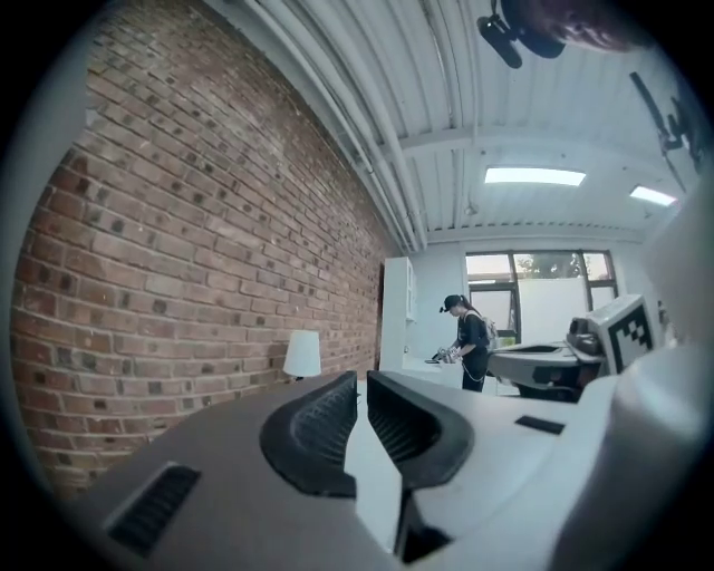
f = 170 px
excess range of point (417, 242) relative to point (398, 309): 3 feet
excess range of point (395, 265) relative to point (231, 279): 4 feet
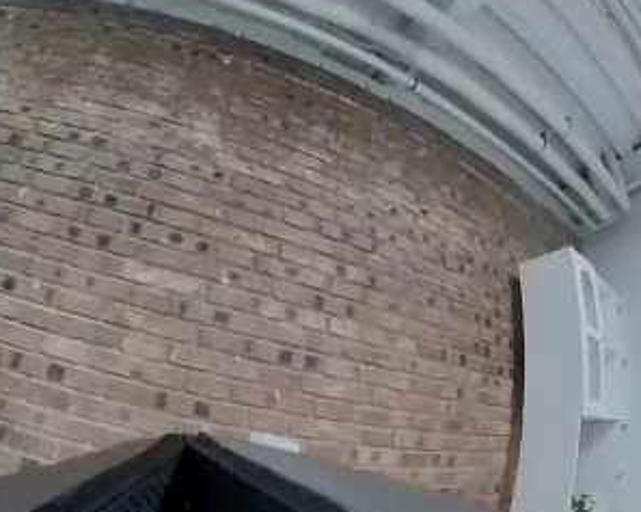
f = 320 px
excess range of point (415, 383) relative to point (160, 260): 1 foot
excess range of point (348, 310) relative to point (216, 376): 1 foot
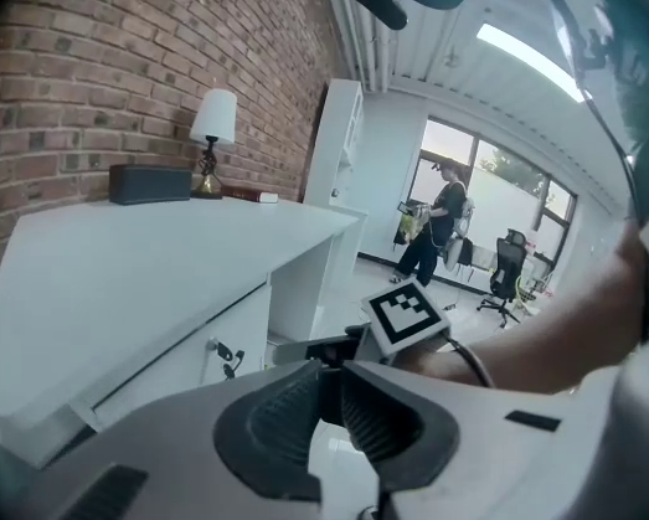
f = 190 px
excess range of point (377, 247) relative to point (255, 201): 7 feet
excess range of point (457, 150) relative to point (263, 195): 6 feet
